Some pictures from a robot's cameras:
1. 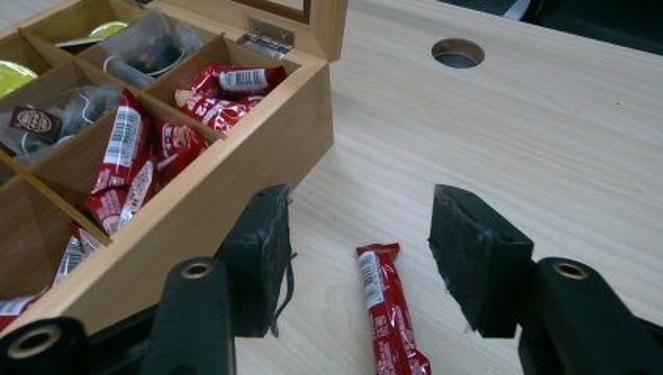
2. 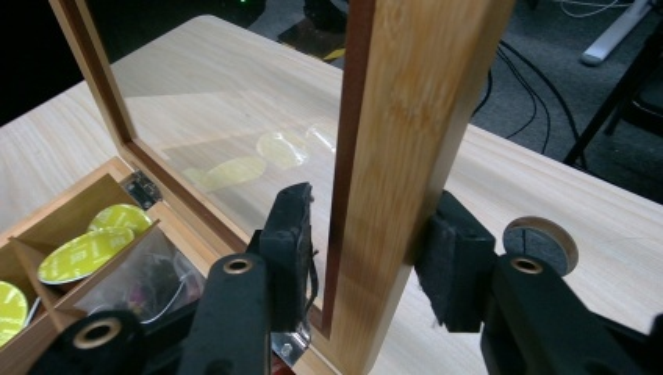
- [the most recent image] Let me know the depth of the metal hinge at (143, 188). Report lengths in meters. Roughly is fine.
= 0.23
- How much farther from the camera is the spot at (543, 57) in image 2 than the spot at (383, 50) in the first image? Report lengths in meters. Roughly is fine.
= 1.01
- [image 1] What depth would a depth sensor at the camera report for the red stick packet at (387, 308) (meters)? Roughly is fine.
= 0.17
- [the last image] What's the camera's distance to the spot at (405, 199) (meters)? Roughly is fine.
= 0.06
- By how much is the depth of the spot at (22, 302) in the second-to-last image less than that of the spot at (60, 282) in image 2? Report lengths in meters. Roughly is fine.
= 0.03
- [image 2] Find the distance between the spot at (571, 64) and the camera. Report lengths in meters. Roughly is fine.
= 1.30
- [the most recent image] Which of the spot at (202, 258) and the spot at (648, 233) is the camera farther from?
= spot at (648, 233)
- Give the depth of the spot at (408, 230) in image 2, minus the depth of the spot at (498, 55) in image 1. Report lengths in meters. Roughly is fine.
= -0.26
